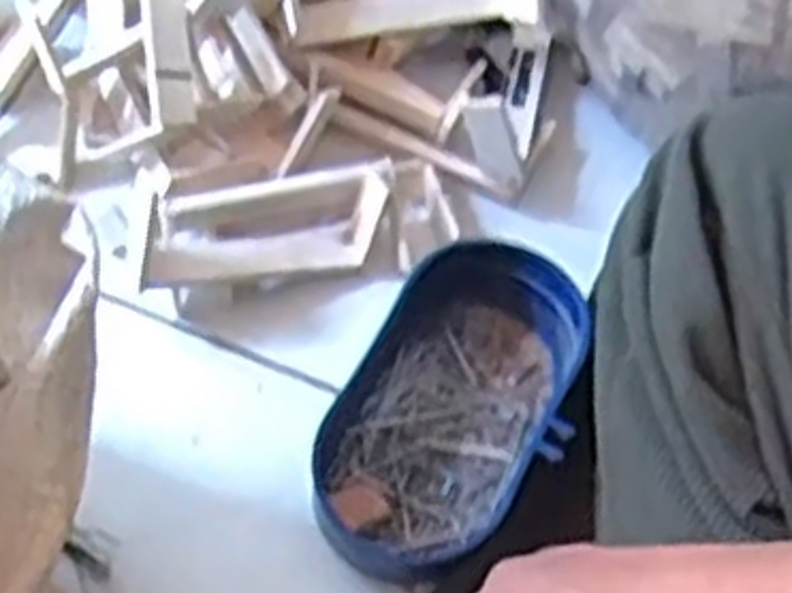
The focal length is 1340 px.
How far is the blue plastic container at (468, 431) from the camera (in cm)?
58.1
